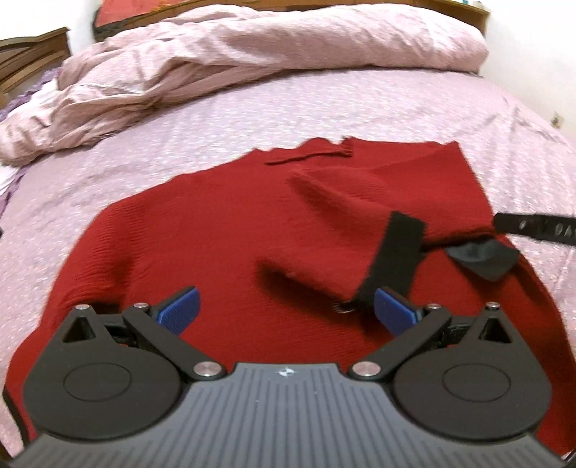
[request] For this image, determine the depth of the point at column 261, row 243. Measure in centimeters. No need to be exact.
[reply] 27 centimeters
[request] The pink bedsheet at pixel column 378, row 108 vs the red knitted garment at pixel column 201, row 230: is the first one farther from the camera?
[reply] yes
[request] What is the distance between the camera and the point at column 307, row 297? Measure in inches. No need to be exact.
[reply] 9 inches
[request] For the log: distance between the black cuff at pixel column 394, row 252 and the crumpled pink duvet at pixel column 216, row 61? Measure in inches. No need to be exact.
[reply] 22 inches
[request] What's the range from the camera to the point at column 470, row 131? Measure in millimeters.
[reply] 393 millimeters
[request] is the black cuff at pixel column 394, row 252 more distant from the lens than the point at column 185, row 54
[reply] no
